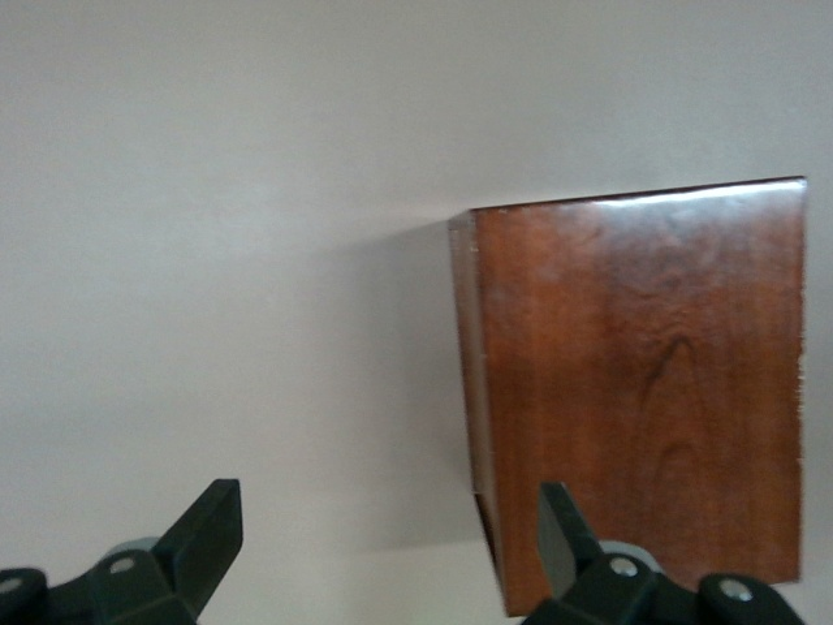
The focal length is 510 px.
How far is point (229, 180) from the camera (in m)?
0.58
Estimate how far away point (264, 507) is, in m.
0.64
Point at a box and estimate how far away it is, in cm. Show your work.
Position in the image: (637, 376)
Opposite edges: (625, 195), (662, 566)
Apparent size = sqrt((662 - 625)^2 + (566 - 195)^2) = 373 px
Actual size: about 31.2 cm
Depth = focal length * actual size / apparent size = 510 * 31.2 / 373 = 42.7 cm
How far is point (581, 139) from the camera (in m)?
0.58
